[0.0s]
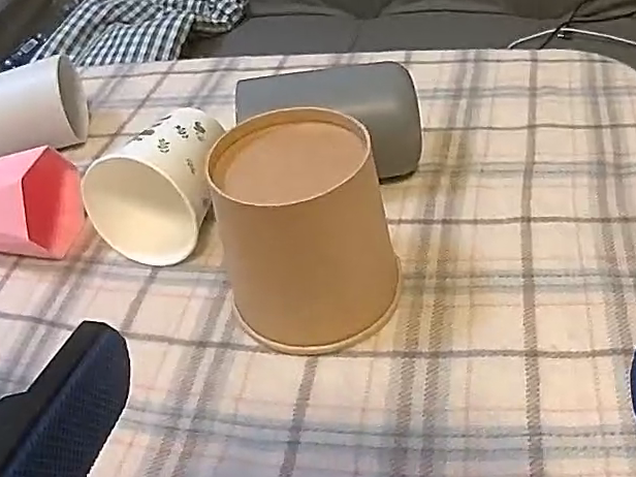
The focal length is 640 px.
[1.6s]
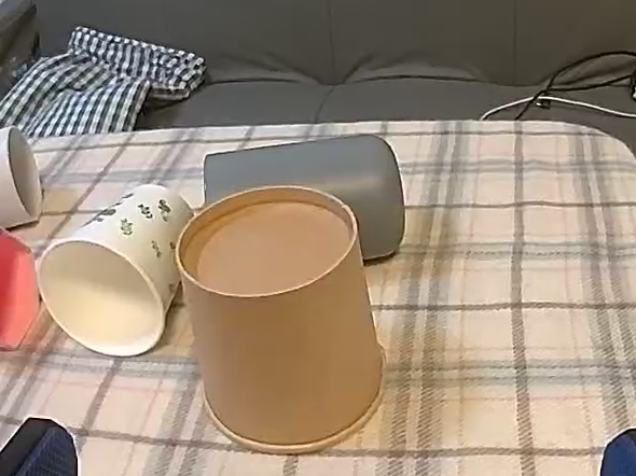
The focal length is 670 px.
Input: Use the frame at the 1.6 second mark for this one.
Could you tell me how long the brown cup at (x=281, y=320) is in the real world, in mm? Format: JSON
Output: {"estimate_mm": 117}
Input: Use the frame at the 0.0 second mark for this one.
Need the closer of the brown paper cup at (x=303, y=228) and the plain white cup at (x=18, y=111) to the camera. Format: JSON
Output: {"estimate": "brown paper cup"}
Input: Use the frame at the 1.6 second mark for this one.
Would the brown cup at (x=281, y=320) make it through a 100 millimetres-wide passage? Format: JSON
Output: {"estimate": true}
